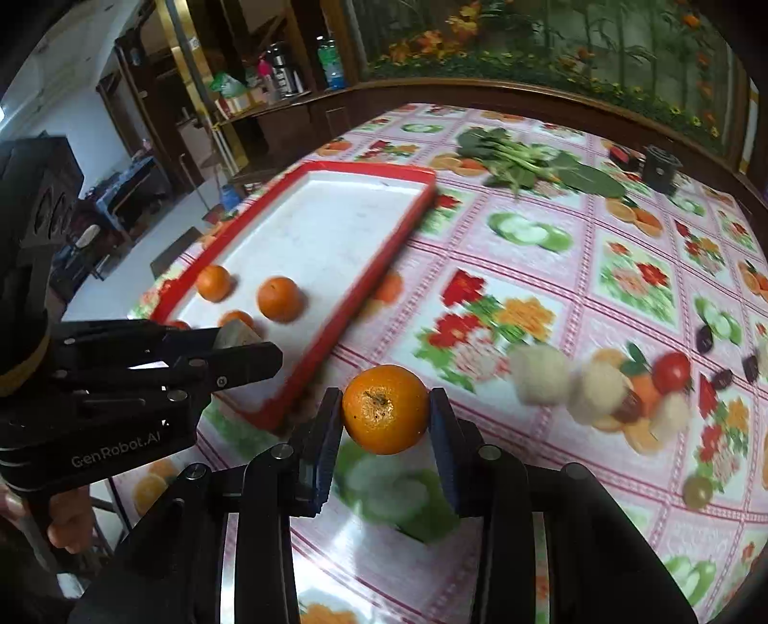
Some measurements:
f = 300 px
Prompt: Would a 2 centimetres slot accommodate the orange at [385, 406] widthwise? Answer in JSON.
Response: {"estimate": false}

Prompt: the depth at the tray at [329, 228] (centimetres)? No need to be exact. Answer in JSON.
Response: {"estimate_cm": 30}

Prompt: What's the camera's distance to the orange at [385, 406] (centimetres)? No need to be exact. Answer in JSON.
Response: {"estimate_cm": 10}

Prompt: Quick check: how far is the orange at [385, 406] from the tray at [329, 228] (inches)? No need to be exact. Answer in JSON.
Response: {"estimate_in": 10}

